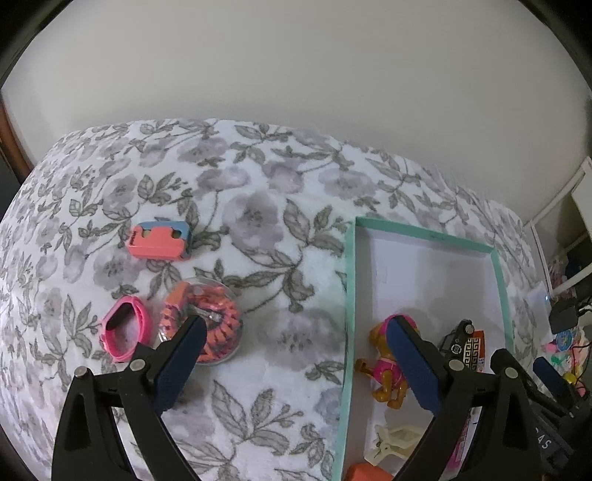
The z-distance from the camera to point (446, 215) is 0.28 m.
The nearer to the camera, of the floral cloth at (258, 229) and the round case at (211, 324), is the round case.
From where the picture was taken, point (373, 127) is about 0.31 m away.
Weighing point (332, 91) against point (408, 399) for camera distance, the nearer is point (408, 399).
